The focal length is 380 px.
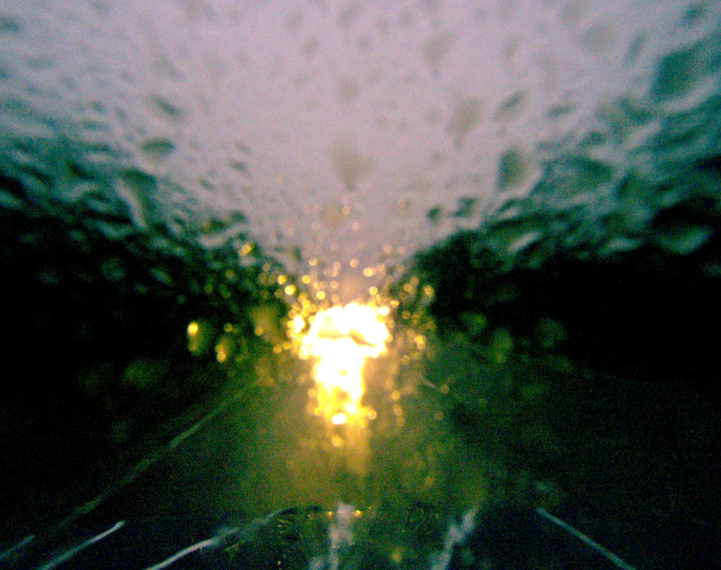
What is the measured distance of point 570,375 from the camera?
31.5 ft

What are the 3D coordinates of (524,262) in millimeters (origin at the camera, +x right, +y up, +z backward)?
(13006, 1721, -31155)

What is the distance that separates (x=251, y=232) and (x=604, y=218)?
57.0m

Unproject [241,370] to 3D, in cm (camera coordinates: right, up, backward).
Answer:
(-368, -261, -1127)

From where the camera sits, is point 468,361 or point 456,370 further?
point 468,361

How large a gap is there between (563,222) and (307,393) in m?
23.7

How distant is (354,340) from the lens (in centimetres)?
2289

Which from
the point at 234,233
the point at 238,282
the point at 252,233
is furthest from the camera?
the point at 252,233

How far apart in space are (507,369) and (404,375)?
121 inches

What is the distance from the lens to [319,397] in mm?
7209

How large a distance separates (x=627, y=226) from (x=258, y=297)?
79.4 ft

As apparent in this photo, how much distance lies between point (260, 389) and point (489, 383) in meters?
5.29

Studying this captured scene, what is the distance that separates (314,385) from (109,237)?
901 centimetres

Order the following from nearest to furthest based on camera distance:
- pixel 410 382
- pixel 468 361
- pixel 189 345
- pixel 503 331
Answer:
pixel 410 382, pixel 468 361, pixel 189 345, pixel 503 331

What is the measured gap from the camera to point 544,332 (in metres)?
18.1

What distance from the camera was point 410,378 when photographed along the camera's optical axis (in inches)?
380

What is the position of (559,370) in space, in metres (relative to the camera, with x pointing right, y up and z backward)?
(5.38, -2.35, -10.40)

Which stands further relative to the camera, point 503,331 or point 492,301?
point 492,301

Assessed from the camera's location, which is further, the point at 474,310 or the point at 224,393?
the point at 474,310

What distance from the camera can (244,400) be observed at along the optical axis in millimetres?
7480

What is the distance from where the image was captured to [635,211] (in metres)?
16.7

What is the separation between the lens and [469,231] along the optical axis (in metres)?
42.7

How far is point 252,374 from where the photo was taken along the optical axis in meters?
10.8
